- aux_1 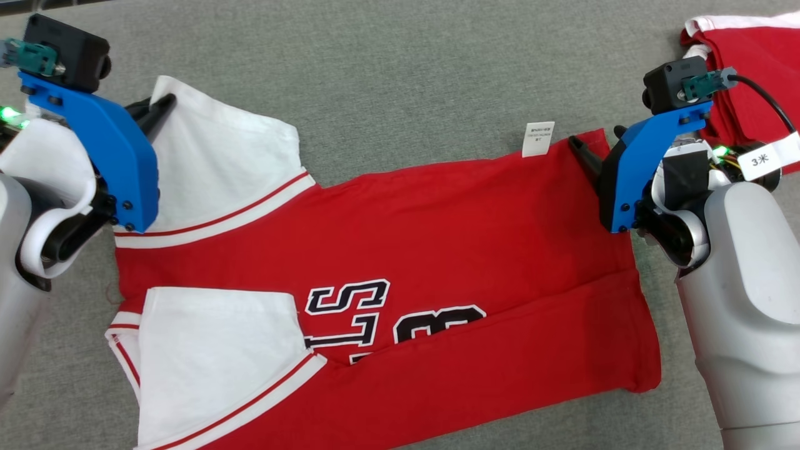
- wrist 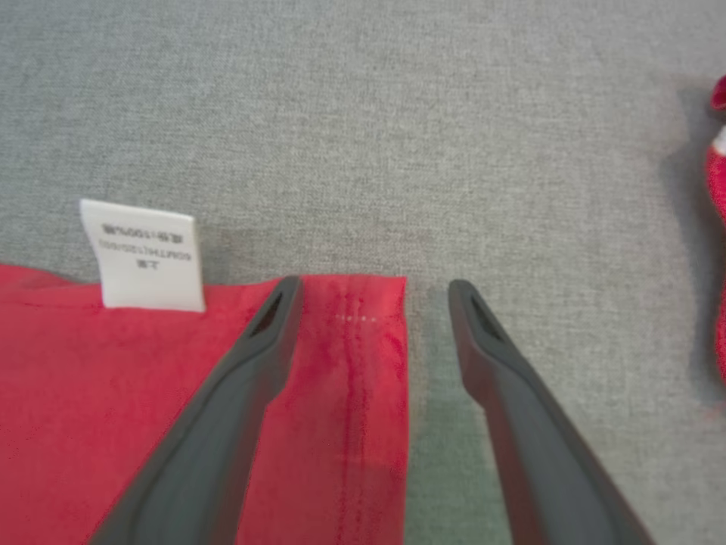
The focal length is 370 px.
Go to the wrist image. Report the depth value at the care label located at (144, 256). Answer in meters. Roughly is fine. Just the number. 0.09
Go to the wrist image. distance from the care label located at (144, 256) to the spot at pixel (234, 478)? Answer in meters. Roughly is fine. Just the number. 0.06
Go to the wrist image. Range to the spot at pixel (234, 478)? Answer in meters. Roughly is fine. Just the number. 0.06
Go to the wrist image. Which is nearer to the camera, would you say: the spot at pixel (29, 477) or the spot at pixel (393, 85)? spot at pixel (29, 477)
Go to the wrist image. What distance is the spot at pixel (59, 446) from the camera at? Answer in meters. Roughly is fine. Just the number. 0.11
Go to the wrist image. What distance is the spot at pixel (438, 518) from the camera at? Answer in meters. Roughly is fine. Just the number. 0.11
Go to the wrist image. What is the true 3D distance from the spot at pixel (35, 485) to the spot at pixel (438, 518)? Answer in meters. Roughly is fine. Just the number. 0.12
